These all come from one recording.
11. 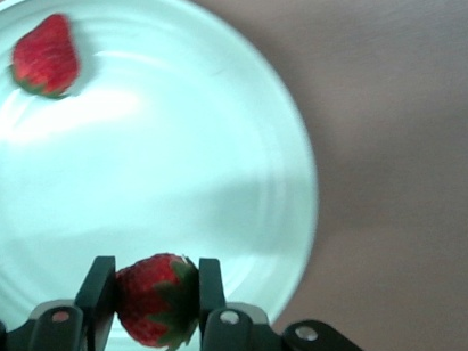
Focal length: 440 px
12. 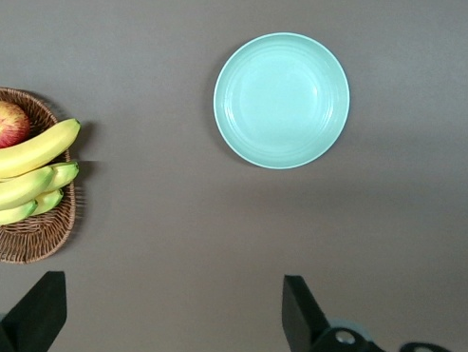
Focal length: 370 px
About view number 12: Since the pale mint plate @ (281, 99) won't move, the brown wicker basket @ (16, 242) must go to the right in the image to meet it.
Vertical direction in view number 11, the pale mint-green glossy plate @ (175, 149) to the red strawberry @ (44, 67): up.
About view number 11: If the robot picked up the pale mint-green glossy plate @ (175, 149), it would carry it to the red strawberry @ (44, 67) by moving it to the left in the frame.
